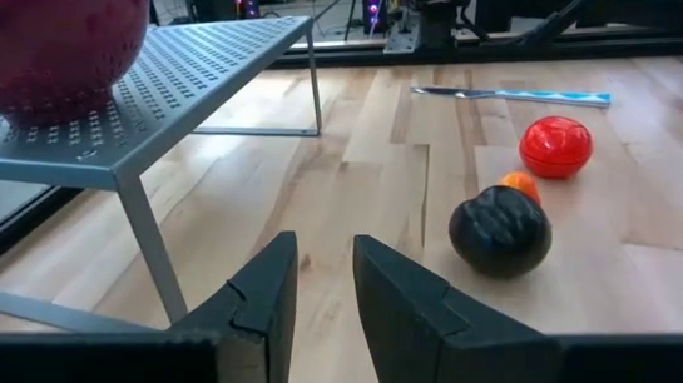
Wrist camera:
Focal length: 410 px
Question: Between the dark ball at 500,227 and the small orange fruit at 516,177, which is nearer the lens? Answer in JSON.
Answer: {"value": "dark ball"}

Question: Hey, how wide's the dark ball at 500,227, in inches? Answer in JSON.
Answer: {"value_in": 2.2}

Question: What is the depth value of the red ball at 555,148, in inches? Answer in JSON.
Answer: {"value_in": 13.2}

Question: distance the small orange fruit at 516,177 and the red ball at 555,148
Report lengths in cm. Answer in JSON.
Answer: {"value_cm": 5.6}

